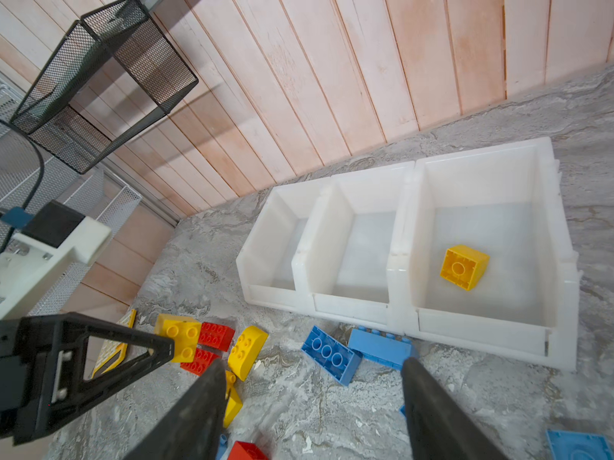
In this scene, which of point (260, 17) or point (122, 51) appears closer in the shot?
point (260, 17)

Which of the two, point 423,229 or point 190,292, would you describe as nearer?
point 423,229

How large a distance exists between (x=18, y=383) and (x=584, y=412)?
37.2cm

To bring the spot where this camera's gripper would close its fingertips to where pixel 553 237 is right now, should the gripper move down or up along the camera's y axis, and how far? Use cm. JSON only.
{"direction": "up", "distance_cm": 4.4}

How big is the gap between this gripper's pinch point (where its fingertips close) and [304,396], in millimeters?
245

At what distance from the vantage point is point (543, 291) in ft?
0.749

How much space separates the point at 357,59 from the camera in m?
0.427

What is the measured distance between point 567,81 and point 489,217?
0.245m

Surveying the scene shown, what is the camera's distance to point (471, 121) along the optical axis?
0.402 m

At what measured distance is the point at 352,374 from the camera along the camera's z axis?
27.8 cm

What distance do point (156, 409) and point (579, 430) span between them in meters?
0.505

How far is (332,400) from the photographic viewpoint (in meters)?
0.282

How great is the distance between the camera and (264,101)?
1.703ft

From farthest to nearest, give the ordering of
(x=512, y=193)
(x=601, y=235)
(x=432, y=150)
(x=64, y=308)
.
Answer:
(x=64, y=308) > (x=432, y=150) > (x=512, y=193) > (x=601, y=235)

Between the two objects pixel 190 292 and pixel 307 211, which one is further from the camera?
pixel 190 292

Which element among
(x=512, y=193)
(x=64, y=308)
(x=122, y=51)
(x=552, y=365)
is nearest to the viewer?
(x=552, y=365)

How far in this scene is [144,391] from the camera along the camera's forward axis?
1.485ft

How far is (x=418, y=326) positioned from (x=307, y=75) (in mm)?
429

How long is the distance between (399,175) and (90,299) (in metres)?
0.793

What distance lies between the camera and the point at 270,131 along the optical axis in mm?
567

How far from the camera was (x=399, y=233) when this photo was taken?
258 millimetres

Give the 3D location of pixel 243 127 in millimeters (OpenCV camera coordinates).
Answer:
(-140, -215, 573)

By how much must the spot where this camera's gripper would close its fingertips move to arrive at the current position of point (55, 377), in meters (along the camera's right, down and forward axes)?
(-0.157, 0.037, 0.069)

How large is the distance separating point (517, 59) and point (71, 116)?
2.814 feet

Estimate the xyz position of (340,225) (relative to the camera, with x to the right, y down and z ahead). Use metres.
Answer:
(0.049, -0.006, 0.374)

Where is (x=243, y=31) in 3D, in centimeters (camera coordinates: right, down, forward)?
(-10.8, -31.9, 43.7)

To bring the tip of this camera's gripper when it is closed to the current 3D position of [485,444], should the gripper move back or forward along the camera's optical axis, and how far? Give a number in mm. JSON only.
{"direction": "back", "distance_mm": 38}
